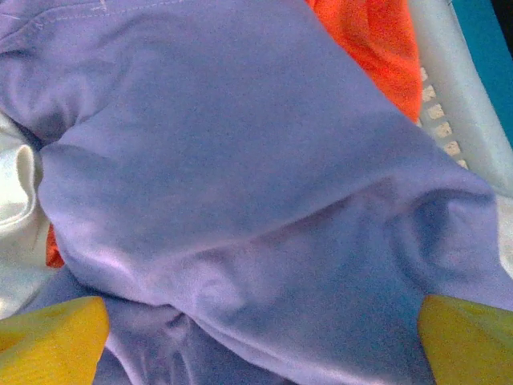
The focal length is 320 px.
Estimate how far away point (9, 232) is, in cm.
13.8
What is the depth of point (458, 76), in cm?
15.2
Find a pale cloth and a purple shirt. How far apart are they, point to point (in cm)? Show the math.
Pale cloth: pixel (16, 184), depth ≈ 13.2 cm
Purple shirt: pixel (240, 160), depth ≈ 12.2 cm
Offset in the image plane ≈ 9.6 cm
Depth offset = 13.2 - 12.2 = 1.0 cm
Straight-line distance = sqrt(offset in the image plane^2 + depth offset^2) = sqrt(9.6^2 + 1.0^2) = 9.7 cm
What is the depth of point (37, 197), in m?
0.14
